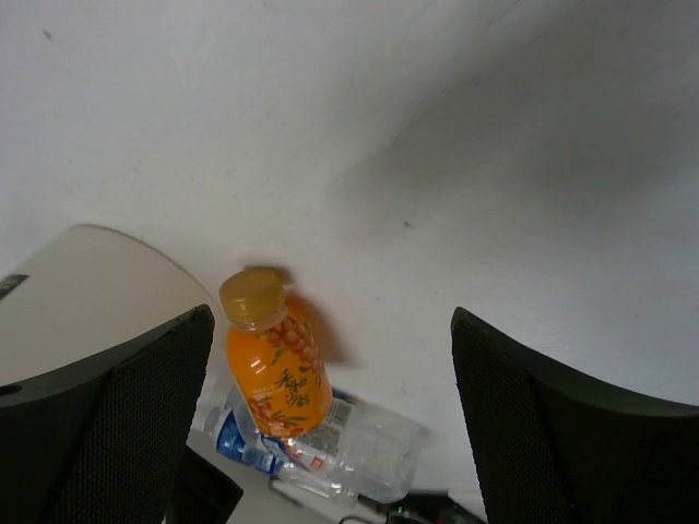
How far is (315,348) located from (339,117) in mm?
168

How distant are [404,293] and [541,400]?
0.19 m

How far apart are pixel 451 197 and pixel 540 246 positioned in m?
0.05

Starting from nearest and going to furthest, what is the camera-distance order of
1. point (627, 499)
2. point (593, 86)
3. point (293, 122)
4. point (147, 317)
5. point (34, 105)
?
point (627, 499)
point (593, 86)
point (293, 122)
point (34, 105)
point (147, 317)

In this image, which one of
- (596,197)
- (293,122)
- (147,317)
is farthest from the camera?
(147,317)

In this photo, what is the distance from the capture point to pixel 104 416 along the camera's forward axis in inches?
3.31

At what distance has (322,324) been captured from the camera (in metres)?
0.33

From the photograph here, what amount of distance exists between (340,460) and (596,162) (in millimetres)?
306

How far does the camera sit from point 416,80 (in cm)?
16.8

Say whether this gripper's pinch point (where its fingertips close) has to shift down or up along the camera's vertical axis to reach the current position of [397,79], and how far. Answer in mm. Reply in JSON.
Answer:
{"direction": "up", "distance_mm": 92}

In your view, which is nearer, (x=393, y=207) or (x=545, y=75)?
(x=545, y=75)

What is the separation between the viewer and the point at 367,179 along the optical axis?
211 mm

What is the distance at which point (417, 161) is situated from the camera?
0.19 meters

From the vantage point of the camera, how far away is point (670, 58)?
13.7 centimetres

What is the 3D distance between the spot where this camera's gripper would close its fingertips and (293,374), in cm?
14.9

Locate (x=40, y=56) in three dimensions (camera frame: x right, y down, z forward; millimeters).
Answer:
(-160, -110, 219)

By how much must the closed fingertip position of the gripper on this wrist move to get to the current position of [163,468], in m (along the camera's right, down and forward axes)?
(-0.042, 0.035, -0.040)

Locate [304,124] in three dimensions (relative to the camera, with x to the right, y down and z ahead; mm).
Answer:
(-21, -67, 200)

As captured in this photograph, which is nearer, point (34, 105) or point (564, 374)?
point (564, 374)

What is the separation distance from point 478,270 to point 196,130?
0.17 meters

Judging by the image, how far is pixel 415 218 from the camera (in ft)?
0.72

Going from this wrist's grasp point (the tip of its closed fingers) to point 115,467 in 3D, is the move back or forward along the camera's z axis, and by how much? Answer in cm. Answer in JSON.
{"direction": "back", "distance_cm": 6.1}

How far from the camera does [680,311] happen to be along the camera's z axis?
20.8 cm

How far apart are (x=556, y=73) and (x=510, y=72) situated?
16mm

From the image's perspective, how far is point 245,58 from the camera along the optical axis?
0.18 m

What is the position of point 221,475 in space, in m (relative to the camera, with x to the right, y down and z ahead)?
(-0.119, 0.191, 0.392)

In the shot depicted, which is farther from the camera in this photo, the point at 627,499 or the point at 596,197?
the point at 596,197
